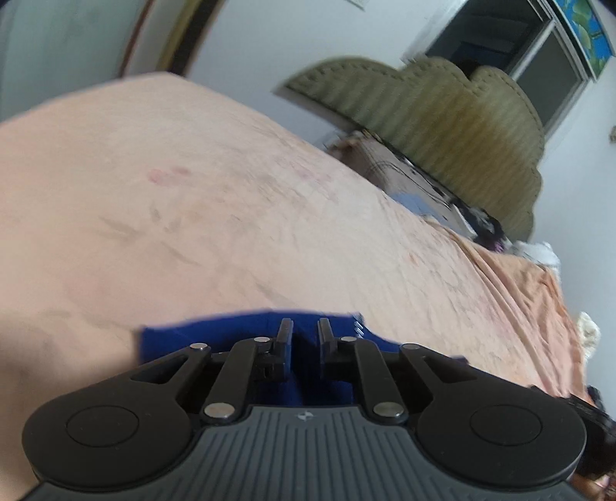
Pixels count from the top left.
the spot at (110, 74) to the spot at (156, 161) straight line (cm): 113.7
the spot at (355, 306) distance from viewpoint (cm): 28.6
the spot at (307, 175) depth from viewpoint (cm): 44.1
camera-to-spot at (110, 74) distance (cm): 85.3
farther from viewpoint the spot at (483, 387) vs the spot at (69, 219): spot at (69, 219)
